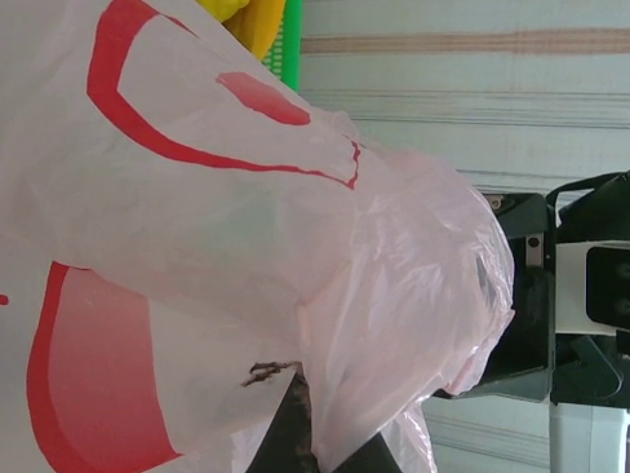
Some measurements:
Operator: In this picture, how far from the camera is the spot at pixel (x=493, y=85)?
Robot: ~74.7 centimetres
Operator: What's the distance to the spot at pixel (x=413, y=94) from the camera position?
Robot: ~78.6 centimetres
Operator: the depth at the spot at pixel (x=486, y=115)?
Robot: ~75.6 centimetres
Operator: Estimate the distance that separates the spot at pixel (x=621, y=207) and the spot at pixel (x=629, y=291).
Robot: ~8.5 centimetres
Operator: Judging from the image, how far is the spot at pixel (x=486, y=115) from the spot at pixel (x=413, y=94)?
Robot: ~11.5 centimetres
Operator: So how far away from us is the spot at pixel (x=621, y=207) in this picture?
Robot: ~31.0 centimetres
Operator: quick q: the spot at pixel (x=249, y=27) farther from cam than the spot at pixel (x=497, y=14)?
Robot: no
